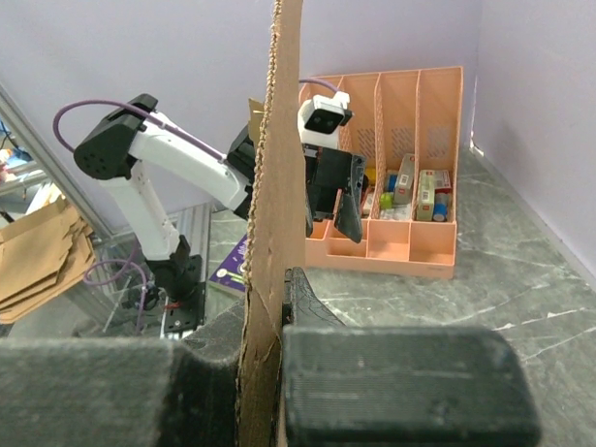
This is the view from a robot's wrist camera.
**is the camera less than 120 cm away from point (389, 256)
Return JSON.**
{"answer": true}

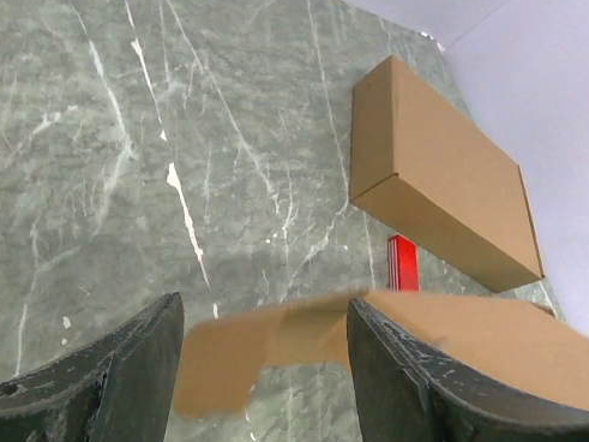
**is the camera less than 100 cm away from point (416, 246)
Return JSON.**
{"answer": true}

